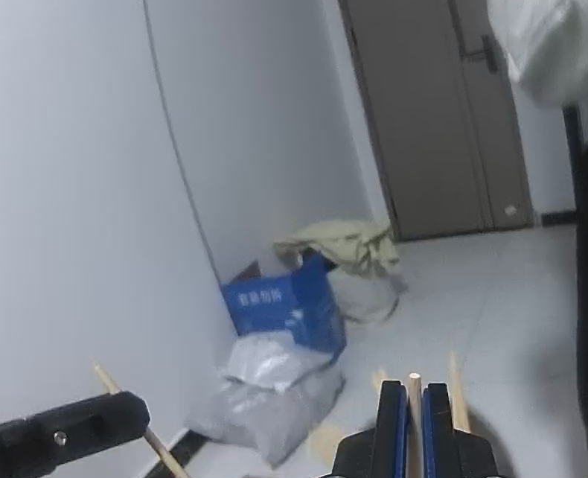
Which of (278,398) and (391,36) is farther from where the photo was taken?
(391,36)

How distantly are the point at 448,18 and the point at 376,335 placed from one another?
67.28 inches

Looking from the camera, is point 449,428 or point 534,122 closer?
point 449,428

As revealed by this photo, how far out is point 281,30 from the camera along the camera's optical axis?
2.074 metres

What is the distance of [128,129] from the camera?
1310 millimetres

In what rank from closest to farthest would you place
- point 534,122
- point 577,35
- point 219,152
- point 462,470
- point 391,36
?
point 462,470, point 577,35, point 219,152, point 534,122, point 391,36

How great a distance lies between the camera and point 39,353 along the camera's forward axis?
995mm

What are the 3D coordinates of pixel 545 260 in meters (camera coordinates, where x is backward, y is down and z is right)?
(-1.824, 0.085, 1.111)

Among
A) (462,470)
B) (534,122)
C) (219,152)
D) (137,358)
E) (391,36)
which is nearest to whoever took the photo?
(462,470)

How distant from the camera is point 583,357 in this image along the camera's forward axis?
46.9cm

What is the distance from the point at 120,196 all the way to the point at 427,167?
1804 mm

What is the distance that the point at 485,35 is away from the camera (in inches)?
82.82

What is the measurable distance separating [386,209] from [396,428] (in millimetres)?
2646

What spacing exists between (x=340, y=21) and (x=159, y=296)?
74.62 inches

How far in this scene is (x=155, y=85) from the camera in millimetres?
1410

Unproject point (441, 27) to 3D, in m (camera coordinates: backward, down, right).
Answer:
(-2.212, -1.168, 0.729)

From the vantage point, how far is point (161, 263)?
4.494 ft

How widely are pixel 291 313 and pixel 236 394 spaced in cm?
31.3

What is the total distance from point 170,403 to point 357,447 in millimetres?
1336

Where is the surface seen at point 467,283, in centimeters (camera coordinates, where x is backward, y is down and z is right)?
(-186.3, 18.9, 74.3)

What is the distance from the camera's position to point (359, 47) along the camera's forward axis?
2488 millimetres

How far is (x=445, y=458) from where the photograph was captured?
0.278 ft

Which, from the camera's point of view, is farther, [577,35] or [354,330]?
[354,330]
